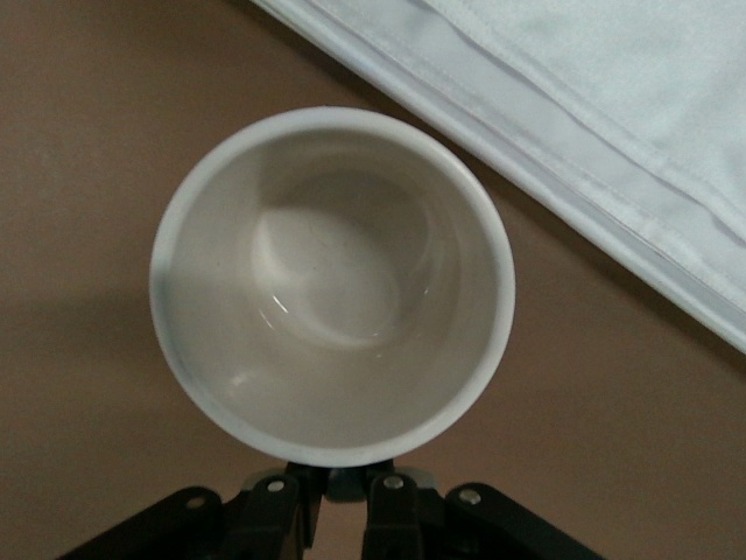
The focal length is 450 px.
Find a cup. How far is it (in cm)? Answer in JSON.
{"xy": [332, 282], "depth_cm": 17.9}
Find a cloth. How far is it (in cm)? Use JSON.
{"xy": [604, 105], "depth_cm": 19.8}
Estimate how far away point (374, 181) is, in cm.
16.4
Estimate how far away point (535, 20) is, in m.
0.192
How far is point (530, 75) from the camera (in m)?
0.195
